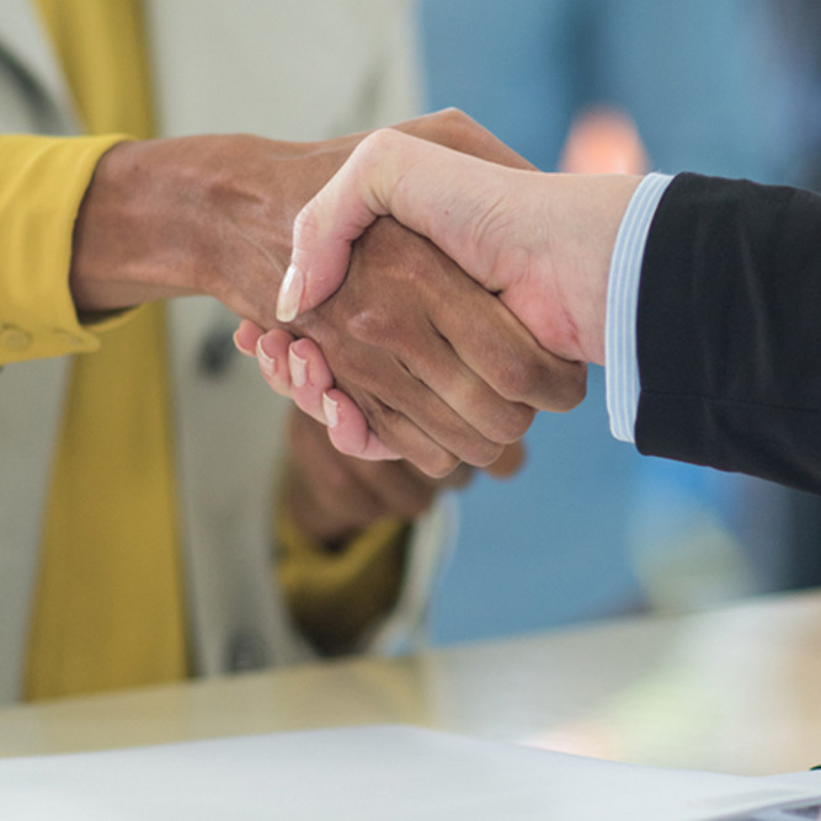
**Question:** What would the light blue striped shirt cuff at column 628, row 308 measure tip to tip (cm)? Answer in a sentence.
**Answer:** The physical length of the light blue striped shirt cuff at column 628, row 308 comes to roughly 8.4 cm.

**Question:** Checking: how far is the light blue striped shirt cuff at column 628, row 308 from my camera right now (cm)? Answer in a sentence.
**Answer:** Along the camera's viewing axis, the light blue striped shirt cuff at column 628, row 308 is 65.1 cm out.

